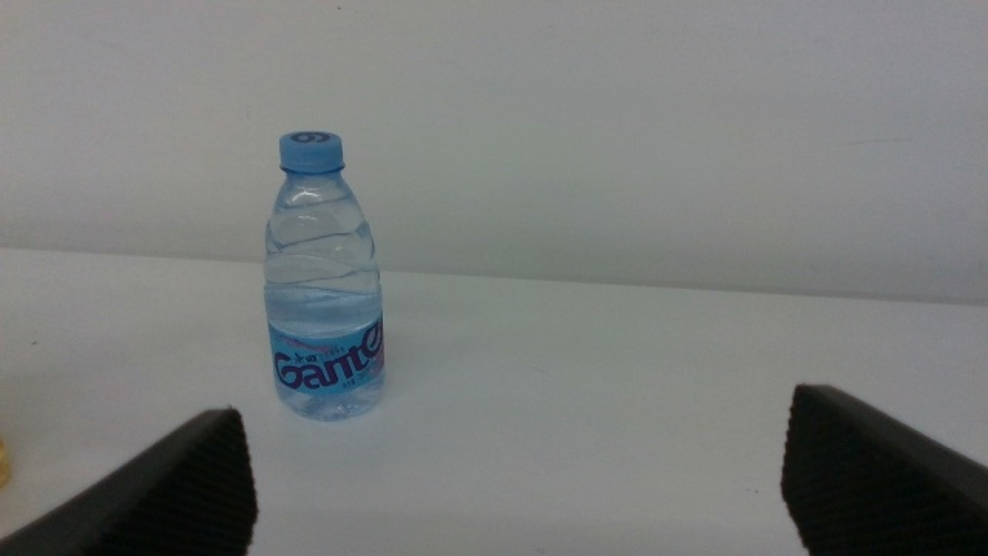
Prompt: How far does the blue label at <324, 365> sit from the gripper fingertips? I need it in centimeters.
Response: approximately 31 cm

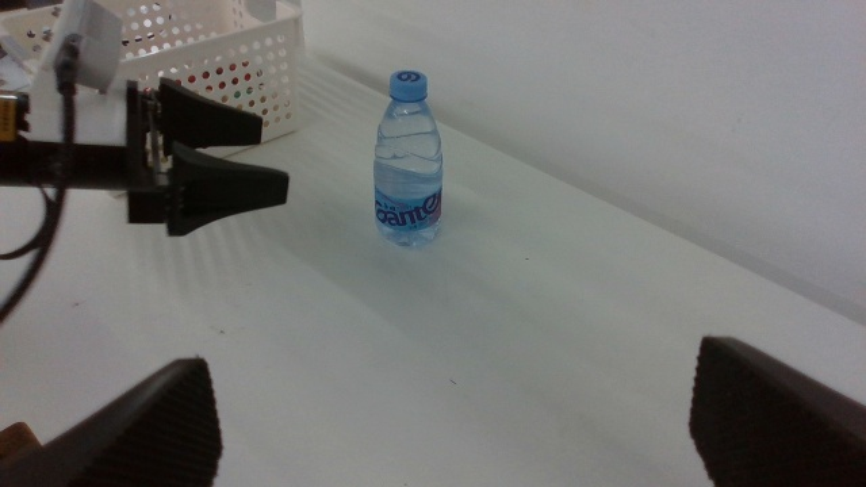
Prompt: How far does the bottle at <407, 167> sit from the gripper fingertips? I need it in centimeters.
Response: approximately 44 cm

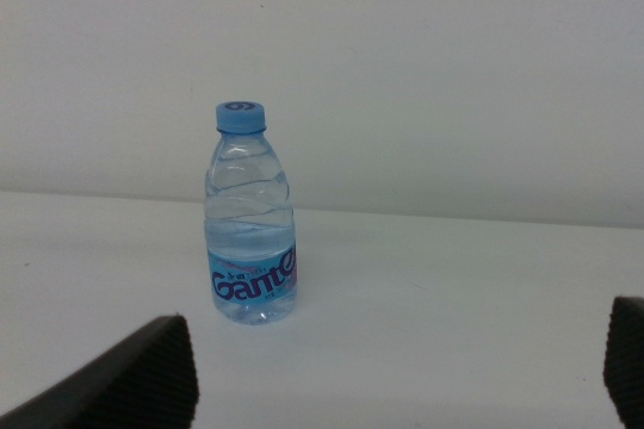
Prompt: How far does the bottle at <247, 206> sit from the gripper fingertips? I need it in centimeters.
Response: approximately 29 cm

